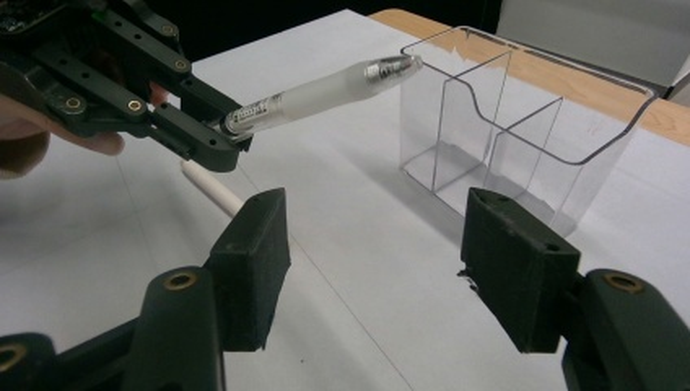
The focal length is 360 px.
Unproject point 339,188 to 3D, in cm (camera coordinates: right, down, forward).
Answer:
(-0.4, -0.5, 29.0)

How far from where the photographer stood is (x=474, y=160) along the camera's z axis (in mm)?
215

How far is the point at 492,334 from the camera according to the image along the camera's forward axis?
0.196 metres

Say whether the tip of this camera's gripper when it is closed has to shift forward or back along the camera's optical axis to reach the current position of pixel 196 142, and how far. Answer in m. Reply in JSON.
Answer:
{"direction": "forward", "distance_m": 0.043}

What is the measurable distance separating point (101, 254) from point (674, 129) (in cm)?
50.7

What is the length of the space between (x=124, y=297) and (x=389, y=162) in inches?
8.73

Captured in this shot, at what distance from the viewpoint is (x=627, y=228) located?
9.28 inches

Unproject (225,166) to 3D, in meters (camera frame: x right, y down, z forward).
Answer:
(-0.056, -0.013, 0.166)

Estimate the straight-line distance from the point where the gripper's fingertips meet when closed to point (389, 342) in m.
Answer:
0.116

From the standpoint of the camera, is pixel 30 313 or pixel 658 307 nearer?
pixel 658 307

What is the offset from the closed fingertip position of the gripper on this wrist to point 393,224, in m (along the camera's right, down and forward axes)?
(0.027, 0.015, 0.146)

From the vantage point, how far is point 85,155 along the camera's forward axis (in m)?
0.351

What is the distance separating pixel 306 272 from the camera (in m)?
0.236

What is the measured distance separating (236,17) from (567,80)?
1.126 m

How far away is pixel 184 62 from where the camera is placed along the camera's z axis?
17.1 centimetres

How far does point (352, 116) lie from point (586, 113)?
20.9 centimetres

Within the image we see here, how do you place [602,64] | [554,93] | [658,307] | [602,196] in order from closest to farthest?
[658,307]
[554,93]
[602,196]
[602,64]

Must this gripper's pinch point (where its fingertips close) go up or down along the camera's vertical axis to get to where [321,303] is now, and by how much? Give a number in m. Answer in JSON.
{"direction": "down", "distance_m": 0.061}

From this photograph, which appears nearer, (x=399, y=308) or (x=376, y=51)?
(x=399, y=308)

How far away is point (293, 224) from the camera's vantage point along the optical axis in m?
0.267

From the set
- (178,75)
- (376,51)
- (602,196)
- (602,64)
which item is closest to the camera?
(178,75)

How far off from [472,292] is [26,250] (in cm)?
33.1

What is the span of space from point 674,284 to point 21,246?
452mm

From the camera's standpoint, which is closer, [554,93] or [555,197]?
[555,197]

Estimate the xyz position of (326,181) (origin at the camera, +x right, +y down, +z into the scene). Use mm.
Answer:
(-15, -11, 296)

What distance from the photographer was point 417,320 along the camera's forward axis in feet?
0.675

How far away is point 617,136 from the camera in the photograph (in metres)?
0.174
